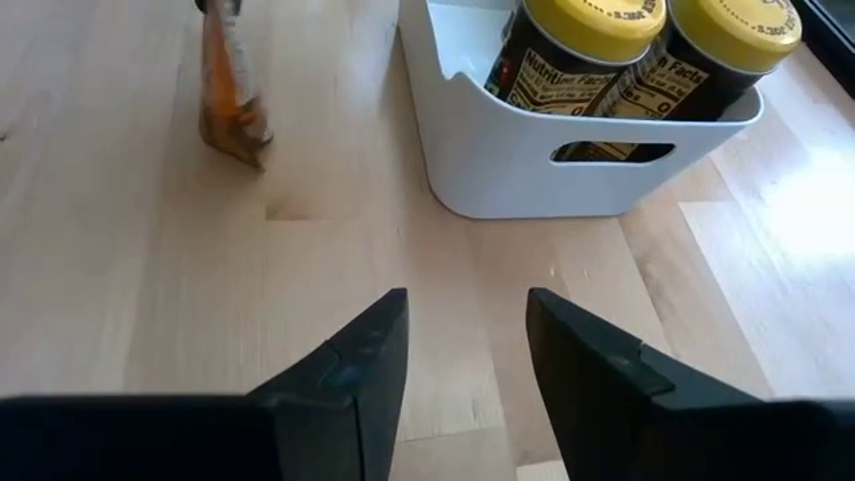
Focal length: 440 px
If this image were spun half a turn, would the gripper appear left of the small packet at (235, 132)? yes
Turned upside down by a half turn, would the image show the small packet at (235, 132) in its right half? yes
